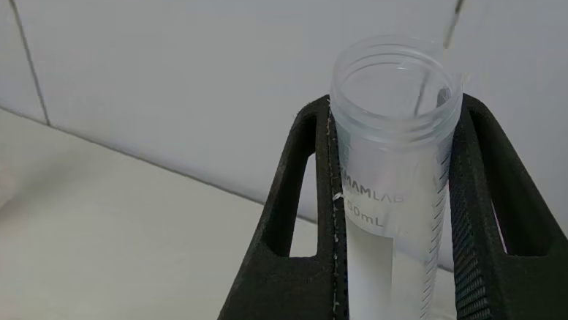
Of the two, pixel <161, 211> and pixel <249, 34>, the one nearest the camera is pixel <249, 34>.
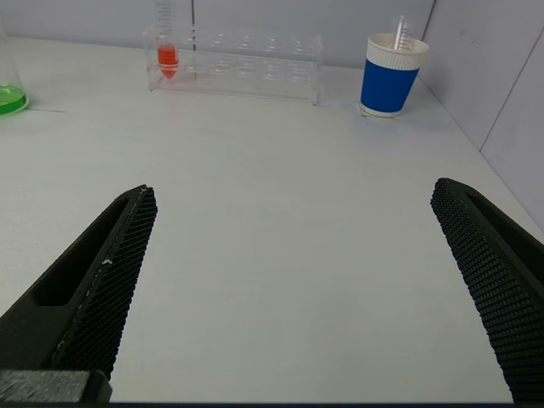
Of the two, pixel <5, 310> and pixel <436, 162>, the one nearest the camera is pixel <5, 310>.
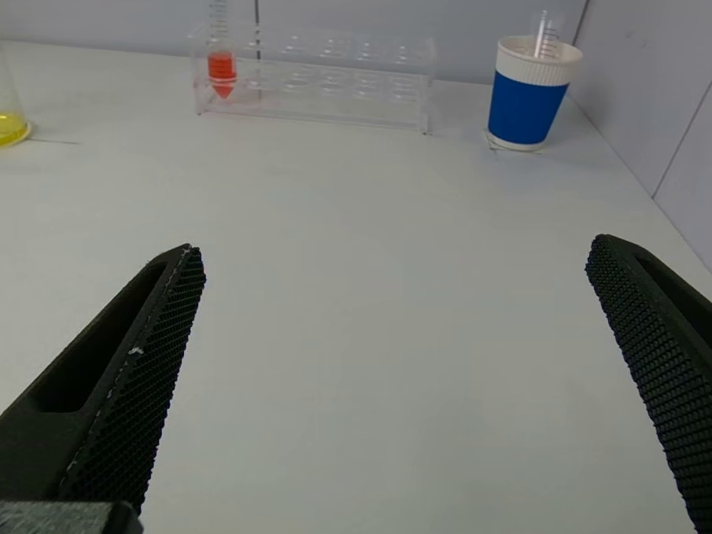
Of the two, pixel <49, 204> and pixel <87, 94>, the one nearest the camera is pixel <49, 204>.
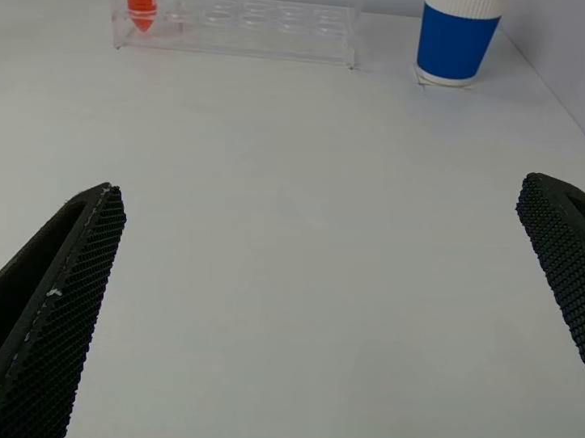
Of the two, pixel <404, 67> and pixel <190, 154>, the one nearest the camera is pixel <190, 154>.
